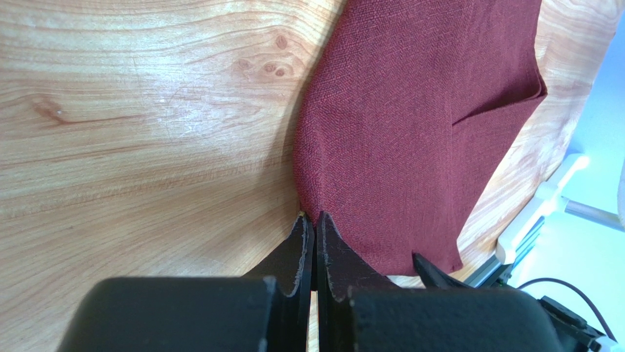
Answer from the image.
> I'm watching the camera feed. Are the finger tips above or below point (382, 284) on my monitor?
above
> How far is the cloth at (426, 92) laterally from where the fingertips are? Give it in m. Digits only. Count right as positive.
0.068
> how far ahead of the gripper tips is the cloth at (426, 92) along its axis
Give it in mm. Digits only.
87
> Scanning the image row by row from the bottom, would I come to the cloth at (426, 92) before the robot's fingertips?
no
